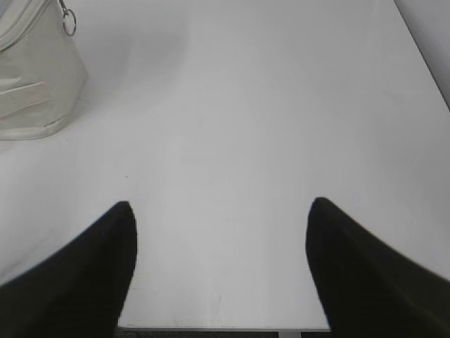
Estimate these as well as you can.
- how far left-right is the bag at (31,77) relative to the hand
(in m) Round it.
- 0.19 m to the left
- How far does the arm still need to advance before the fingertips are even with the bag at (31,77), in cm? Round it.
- around 27 cm
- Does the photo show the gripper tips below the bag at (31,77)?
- yes
